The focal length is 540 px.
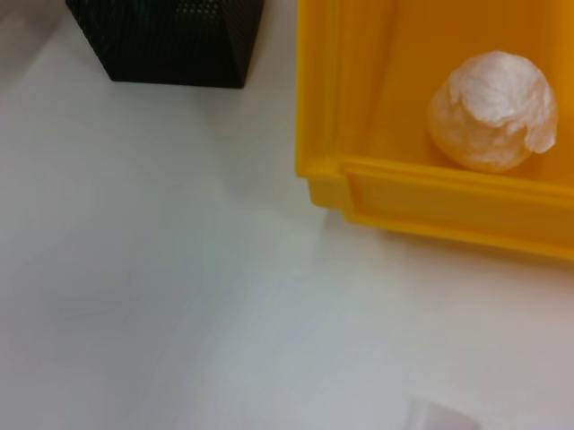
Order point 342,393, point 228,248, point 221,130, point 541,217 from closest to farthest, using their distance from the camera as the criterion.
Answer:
point 541,217 → point 342,393 → point 228,248 → point 221,130

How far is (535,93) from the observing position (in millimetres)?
199

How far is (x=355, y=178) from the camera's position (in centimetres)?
18.0

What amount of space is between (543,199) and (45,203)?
21.0 centimetres

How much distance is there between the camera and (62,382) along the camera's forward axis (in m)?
0.21

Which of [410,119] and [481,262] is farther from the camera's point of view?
[410,119]

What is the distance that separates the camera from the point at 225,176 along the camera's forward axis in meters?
0.25

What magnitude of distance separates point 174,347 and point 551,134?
165 millimetres

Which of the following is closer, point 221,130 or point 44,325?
point 44,325

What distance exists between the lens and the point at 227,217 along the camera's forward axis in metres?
0.24

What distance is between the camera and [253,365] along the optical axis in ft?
0.69

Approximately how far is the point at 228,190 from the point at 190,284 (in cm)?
4.7

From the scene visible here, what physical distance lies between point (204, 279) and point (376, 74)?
123 millimetres

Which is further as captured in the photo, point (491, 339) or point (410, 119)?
point (410, 119)

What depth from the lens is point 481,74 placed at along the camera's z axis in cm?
20.0

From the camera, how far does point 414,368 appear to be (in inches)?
7.99

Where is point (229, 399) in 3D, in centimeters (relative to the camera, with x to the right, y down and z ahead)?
(-2.4, 6.9, 20.5)

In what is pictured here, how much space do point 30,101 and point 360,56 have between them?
0.587ft

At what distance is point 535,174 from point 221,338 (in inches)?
5.81

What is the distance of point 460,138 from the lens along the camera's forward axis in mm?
208

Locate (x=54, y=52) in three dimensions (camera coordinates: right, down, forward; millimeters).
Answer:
(-130, -90, 299)

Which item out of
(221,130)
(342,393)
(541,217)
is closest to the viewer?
(541,217)

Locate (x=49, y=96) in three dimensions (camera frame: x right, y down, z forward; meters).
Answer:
(-0.126, -0.062, 0.284)
